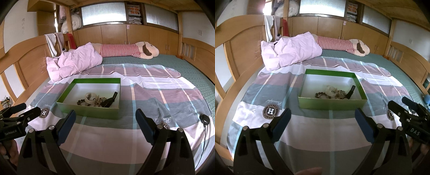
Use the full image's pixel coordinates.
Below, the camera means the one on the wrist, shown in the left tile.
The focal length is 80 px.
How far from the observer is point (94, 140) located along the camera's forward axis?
9.61 inches

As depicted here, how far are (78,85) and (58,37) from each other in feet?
2.406

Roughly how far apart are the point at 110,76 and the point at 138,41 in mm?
932

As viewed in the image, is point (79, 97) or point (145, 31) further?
point (145, 31)

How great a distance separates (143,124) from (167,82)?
55.1 centimetres

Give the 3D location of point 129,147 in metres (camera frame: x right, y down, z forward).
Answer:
(0.076, 0.194, 0.210)

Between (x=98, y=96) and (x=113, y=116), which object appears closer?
(x=113, y=116)

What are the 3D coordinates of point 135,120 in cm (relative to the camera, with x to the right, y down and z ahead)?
(11.4, 12.9, 29.1)

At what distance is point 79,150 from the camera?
210mm

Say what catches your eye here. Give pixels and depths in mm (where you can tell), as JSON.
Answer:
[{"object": "cable", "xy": [204, 132]}, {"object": "green open box", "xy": [88, 111], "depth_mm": 302}, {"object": "black strap", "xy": [111, 100], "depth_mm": 366}]

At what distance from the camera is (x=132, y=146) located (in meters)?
0.211

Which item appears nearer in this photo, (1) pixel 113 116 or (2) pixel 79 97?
(1) pixel 113 116

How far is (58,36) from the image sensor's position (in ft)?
2.344

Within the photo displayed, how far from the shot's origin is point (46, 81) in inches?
25.36

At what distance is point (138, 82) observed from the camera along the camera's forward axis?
49.6cm

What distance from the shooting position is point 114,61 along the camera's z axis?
2.852 ft

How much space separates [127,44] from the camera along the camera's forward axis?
113.3 centimetres

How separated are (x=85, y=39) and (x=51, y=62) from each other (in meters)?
0.758
